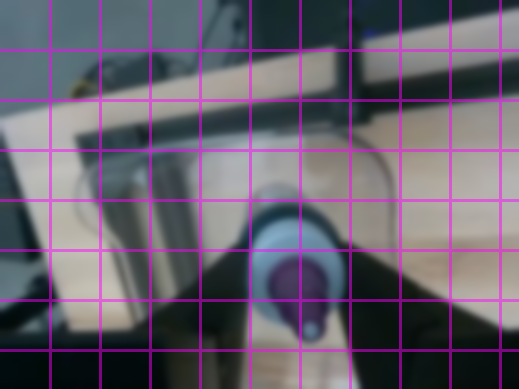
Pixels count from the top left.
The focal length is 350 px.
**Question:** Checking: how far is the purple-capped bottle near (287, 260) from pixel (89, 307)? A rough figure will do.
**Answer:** 35 cm

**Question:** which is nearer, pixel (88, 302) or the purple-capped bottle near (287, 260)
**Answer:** the purple-capped bottle near (287, 260)

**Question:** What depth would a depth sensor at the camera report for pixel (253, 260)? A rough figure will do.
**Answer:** 9 cm

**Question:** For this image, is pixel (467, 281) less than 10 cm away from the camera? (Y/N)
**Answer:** N

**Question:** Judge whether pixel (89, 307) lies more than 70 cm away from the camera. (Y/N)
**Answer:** N

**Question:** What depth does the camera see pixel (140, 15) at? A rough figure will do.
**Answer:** 113 cm

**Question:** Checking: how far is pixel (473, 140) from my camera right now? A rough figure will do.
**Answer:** 23 cm

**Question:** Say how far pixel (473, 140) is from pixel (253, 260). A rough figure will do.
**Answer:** 21 cm

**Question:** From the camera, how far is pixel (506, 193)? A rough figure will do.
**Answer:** 24 cm

